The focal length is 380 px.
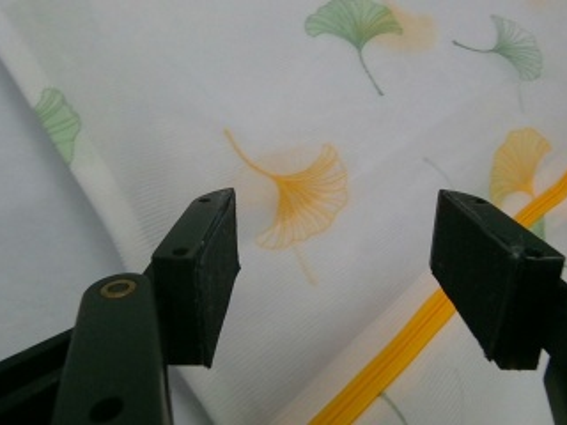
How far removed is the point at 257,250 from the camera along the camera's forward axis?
0.525 feet

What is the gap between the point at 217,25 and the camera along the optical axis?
182 mm

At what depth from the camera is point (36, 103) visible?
152mm

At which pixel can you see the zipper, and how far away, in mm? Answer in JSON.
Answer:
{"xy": [419, 326], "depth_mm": 170}

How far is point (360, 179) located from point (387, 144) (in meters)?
0.026

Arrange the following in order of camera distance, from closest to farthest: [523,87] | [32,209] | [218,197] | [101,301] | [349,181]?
[101,301]
[218,197]
[32,209]
[349,181]
[523,87]

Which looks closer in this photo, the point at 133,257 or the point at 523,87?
the point at 133,257

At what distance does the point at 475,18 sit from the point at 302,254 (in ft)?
0.635

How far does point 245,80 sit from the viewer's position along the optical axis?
179mm

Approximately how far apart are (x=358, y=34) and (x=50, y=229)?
0.174m

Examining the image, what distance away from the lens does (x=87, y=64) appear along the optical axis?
16.1 cm

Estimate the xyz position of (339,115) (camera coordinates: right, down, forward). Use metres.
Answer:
(0.028, -0.047, 0.188)

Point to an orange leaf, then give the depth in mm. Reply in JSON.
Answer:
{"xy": [303, 188], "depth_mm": 173}

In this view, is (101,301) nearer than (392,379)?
Yes

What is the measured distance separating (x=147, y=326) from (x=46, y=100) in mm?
132

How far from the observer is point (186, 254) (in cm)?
7.4

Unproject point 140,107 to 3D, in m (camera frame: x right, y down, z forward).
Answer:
(-0.060, -0.044, 0.162)

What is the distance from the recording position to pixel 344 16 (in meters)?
0.205

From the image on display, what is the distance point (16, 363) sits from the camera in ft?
0.209
